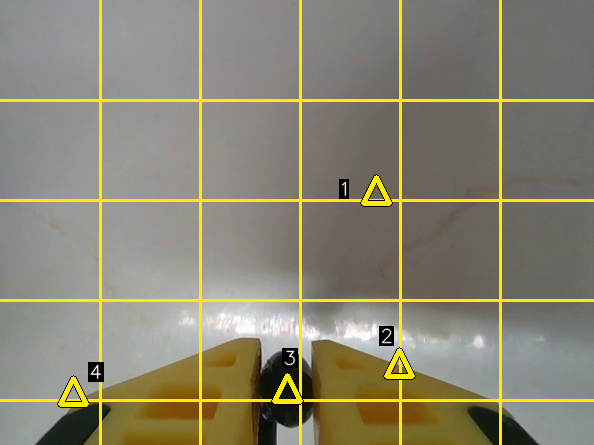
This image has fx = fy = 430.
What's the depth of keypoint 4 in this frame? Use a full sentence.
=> Keypoint 4 lies at roughly 6 inches from the camera.
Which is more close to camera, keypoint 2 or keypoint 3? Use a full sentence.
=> The nearer to the camera, of keypoint 2 and keypoint 3, is keypoint 3.
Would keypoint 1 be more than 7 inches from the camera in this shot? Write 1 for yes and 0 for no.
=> 0
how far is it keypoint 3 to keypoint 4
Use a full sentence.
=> The vector from keypoint 3 to keypoint 4 has a length of 4 inches.
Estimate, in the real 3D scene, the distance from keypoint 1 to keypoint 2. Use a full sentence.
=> The segment joining keypoint 1 and keypoint 2 has a length of 2 inches.
